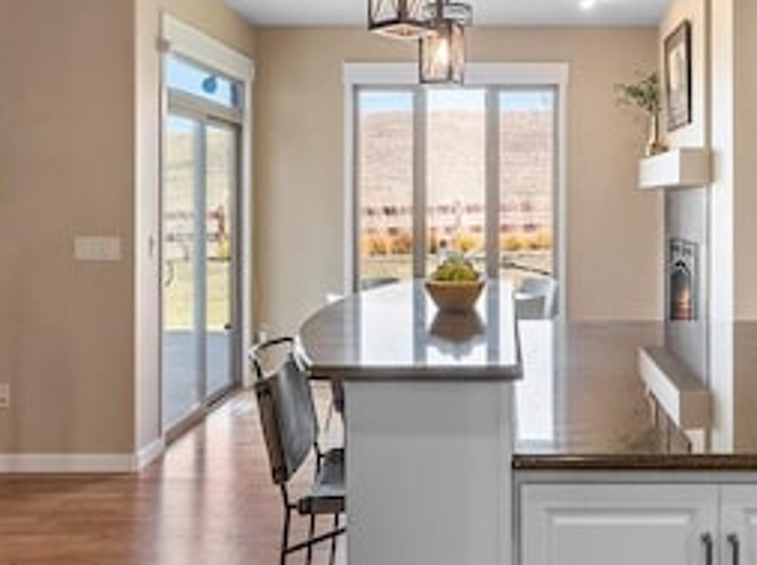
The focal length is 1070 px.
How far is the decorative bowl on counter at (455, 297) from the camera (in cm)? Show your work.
Opposite edges: (425, 289), (485, 288)
True size ≈ 16.7 cm
Size in the image = √((485 − 425)² + (289 − 288)²) = 60 px
Distance = focal length × true size ÷ size in the image = 1070 × 16.7 ÷ 60 = 297.8 cm
